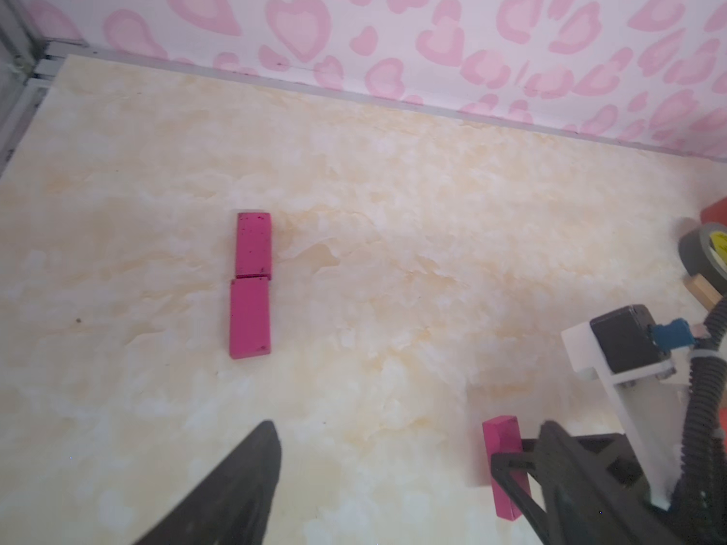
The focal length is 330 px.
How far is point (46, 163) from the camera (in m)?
0.29
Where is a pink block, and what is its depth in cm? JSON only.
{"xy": [251, 287], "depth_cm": 27.6}
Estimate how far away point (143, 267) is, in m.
0.27
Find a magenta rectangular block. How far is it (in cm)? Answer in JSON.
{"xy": [255, 223], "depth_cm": 30.2}
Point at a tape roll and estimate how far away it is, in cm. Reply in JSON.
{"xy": [719, 247], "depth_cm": 48.0}
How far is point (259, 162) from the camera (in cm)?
34.8
